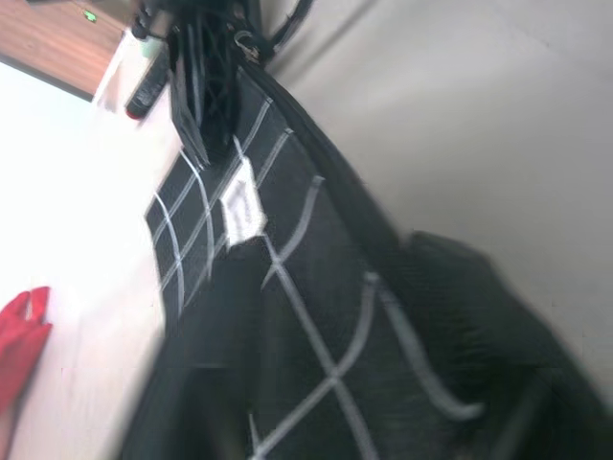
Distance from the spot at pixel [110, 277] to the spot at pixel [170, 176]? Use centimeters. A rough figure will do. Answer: 12 centimeters
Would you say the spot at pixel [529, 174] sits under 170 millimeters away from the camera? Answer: yes
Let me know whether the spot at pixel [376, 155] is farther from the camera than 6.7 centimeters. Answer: yes
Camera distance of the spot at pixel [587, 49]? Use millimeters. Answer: 85 millimeters
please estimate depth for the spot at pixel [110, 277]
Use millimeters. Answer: 318 millimeters
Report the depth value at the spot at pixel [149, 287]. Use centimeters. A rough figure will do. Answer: 24 centimeters
